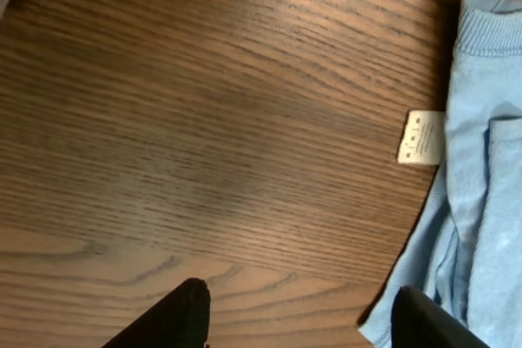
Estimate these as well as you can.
Input: How far from the tips of my gripper is the small white label seen at x=420, y=152? Report lengths in m. Leave out the unit.
Output: 0.118
